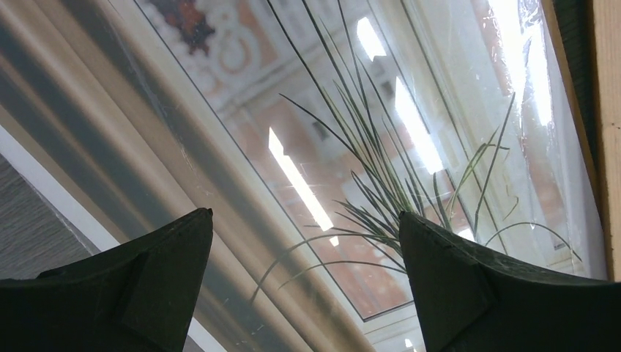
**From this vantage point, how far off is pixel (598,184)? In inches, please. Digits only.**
7.5

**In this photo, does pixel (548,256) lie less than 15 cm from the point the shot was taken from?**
no

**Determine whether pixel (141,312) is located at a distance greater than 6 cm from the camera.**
yes

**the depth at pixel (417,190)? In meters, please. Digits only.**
0.196

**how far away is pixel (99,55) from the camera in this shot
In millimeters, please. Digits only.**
169

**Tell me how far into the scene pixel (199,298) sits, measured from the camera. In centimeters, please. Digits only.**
24.1

